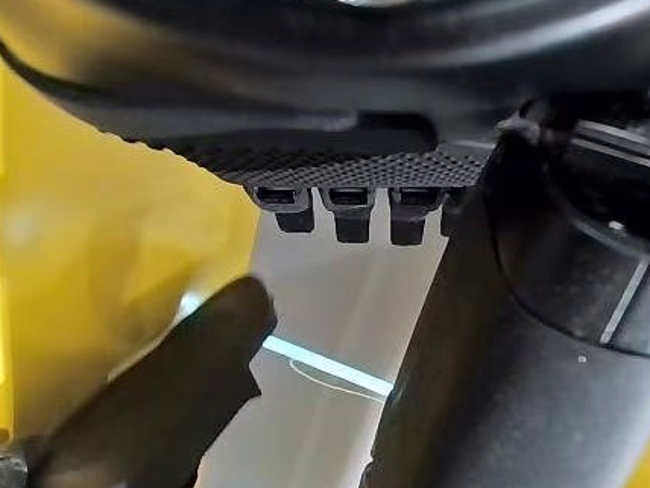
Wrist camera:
If you stretched a string from point (641, 389) straight to point (425, 374), how long would it be? 0.033 metres
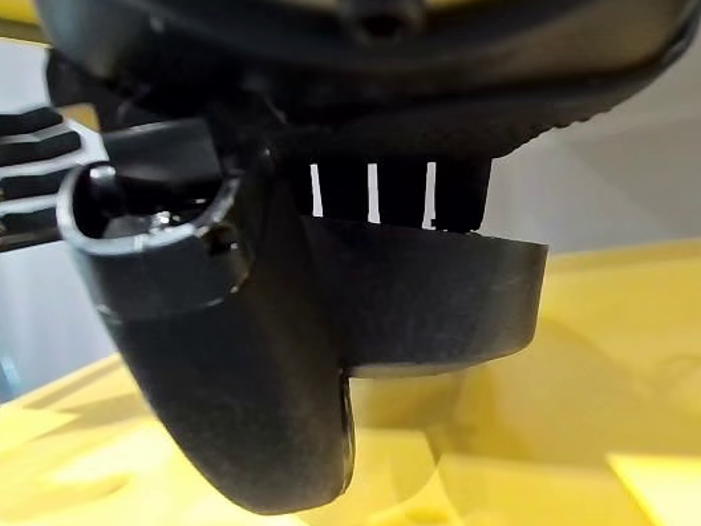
If you stretched a string from point (243, 210) straight to point (406, 308), how long would it be? 0.042 metres
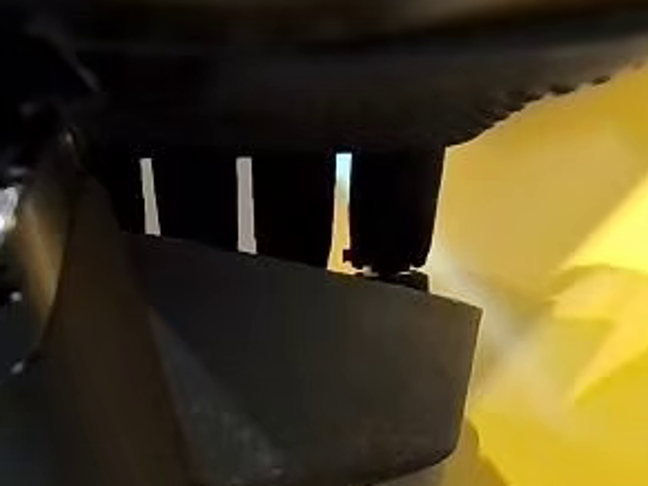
If you stretched a string from point (183, 30) straight to point (288, 375), how long would it be? 0.048 metres
